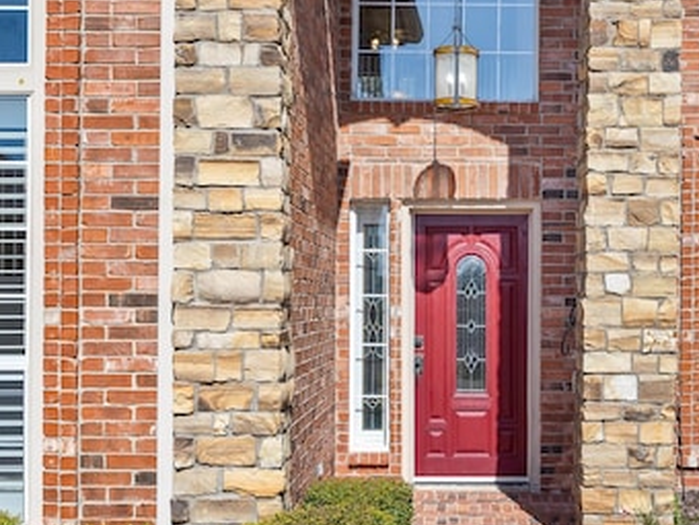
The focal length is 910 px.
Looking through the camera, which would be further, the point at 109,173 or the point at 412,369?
the point at 412,369

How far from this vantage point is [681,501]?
619cm

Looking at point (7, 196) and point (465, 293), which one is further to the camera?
point (465, 293)

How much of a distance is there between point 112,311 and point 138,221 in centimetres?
49

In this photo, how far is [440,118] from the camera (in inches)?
273

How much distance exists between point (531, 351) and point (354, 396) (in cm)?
141

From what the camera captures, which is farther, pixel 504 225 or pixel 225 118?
pixel 504 225

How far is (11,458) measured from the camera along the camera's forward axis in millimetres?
5173

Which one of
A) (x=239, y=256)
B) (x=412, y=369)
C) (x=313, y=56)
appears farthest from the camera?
(x=412, y=369)

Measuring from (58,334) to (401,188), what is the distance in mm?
2892

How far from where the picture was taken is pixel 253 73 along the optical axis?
16.0 feet

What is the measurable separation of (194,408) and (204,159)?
129cm

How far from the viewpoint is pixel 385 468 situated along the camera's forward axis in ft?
22.8

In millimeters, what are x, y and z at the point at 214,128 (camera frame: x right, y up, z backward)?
(-684, 689, -4885)

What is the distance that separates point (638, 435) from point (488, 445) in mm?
2113

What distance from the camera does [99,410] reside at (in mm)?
4978

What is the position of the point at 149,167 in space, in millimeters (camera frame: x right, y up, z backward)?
(-1036, 491, -4984)

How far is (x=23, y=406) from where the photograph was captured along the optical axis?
514 cm

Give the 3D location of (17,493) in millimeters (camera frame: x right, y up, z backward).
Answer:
(-1781, -1255, -5160)

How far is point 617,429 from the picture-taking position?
513cm

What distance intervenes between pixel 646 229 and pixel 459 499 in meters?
2.68

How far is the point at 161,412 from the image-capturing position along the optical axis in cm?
487

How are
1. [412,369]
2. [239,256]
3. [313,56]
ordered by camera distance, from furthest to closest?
[412,369], [313,56], [239,256]
